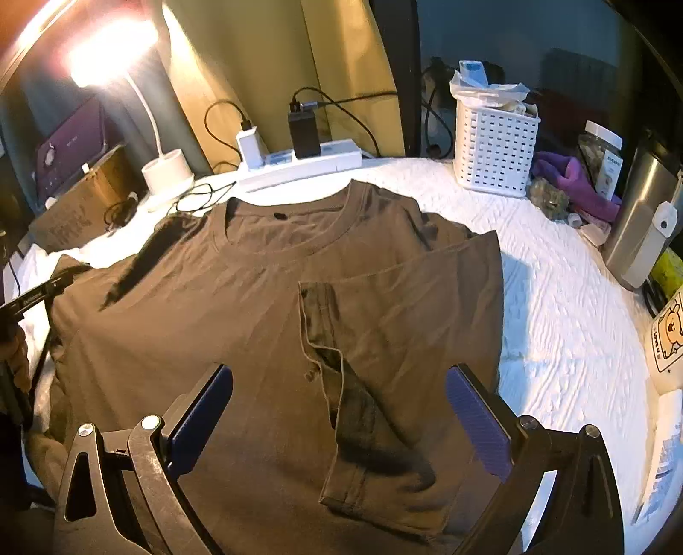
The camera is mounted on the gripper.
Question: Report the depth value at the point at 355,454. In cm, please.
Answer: 12.5 centimetres or so.

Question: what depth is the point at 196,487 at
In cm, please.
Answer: Roughly 12.1 centimetres.

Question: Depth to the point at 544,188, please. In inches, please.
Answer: 9.2 inches.

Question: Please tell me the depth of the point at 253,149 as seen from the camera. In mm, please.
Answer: Somewhere near 328 millimetres.

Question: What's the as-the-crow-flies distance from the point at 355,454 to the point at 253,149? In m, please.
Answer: Straight line: 0.383 metres.

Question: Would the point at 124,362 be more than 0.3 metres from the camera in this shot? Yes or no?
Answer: No.

